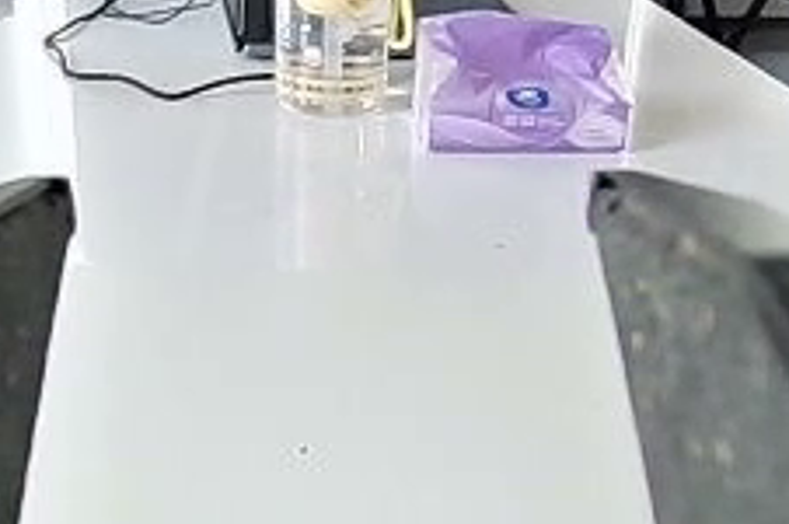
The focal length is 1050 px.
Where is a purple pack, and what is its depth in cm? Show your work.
Position in the image: (507, 82)
Edge pixels: (417, 82), (623, 82)
Apparent size = 623 - 417 = 206 px
Actual size: about 12.0 cm
Distance = focal length * actual size / apparent size = 1050 * 12.0 / 206 = 61.2 cm
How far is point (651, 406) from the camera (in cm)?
8.6
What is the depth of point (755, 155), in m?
0.62
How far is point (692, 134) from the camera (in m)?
0.65
